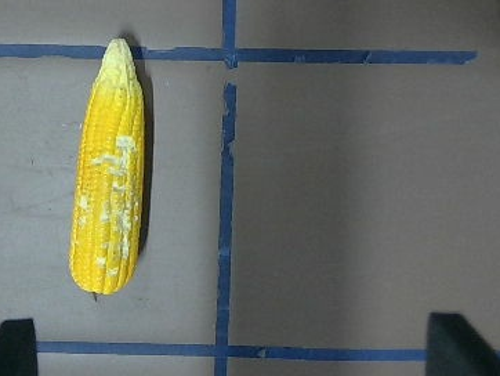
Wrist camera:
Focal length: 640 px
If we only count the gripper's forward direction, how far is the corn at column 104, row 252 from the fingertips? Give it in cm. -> Approx. 29 centimetres.
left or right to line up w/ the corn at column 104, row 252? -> My answer: left.
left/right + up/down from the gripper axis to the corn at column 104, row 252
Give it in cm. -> You'd move 7 centimetres left and 8 centimetres down.
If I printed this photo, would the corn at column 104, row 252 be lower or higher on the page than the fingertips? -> The corn at column 104, row 252 is higher in the photo.
